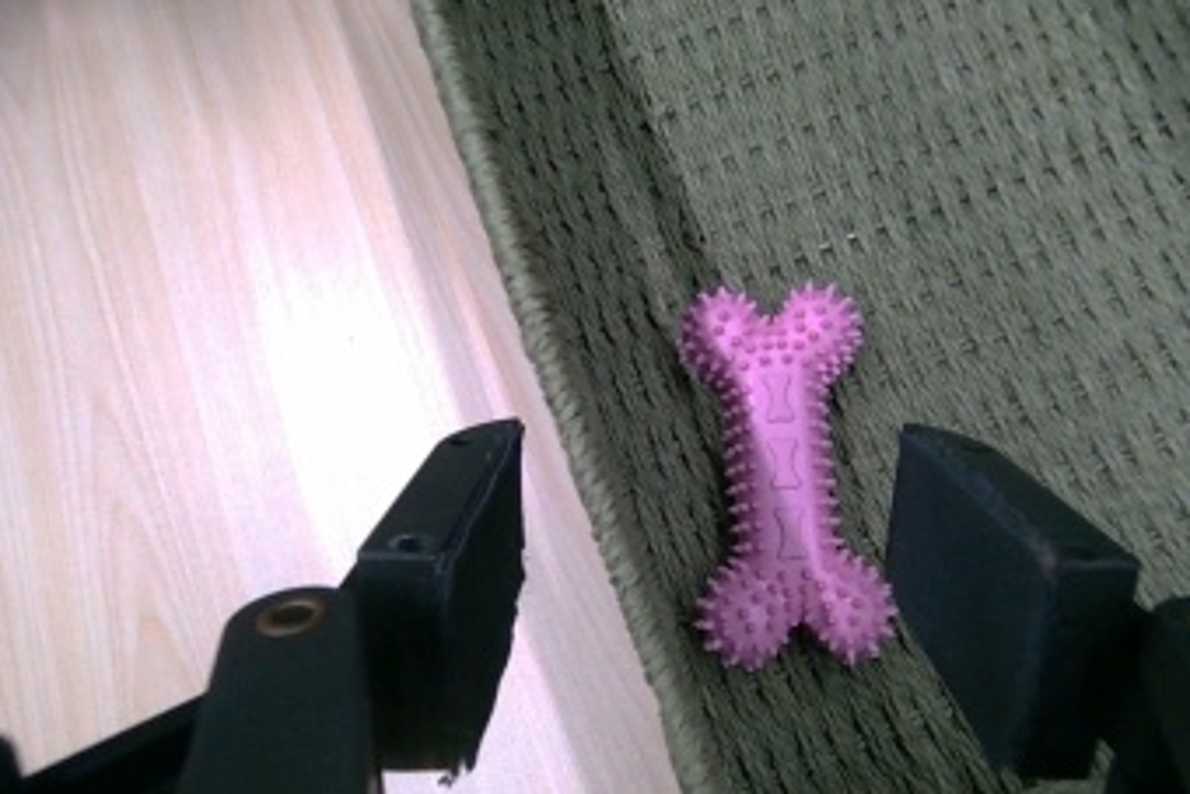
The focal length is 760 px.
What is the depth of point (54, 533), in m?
0.28
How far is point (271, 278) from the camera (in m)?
0.29
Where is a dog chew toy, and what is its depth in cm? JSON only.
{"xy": [785, 480], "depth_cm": 22.6}
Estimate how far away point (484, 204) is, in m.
0.16
